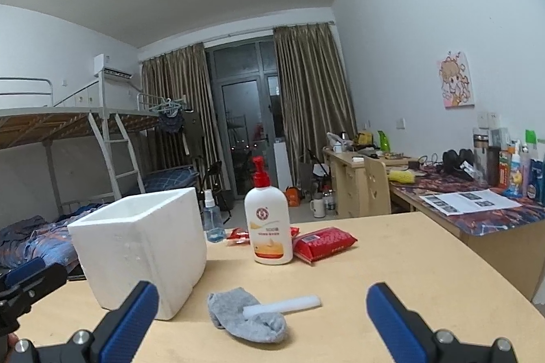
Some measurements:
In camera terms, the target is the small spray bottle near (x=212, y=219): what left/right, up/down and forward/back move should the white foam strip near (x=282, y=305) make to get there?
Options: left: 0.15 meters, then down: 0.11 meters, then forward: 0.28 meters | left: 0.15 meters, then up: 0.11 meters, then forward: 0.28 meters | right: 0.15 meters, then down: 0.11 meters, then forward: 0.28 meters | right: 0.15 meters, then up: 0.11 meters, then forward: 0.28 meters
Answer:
left: 0.15 meters, then up: 0.11 meters, then forward: 0.28 meters
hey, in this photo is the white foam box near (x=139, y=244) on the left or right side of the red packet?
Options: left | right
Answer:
left
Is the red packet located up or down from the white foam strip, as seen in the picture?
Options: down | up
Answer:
up
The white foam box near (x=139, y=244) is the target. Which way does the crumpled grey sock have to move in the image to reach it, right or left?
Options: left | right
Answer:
left
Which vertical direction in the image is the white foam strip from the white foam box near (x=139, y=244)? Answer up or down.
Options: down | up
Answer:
down
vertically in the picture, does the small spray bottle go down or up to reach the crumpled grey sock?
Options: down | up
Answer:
down
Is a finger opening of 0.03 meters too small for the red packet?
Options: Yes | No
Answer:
Yes
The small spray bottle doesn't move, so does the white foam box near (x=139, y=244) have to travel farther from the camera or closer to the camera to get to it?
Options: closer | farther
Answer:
farther
